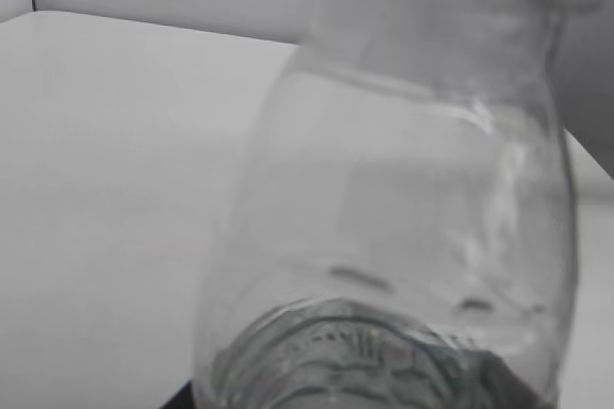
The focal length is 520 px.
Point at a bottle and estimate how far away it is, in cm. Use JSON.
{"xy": [387, 304], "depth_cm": 24.7}
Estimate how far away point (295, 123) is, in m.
0.41
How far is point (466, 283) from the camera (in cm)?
27.3
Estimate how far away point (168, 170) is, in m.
0.33
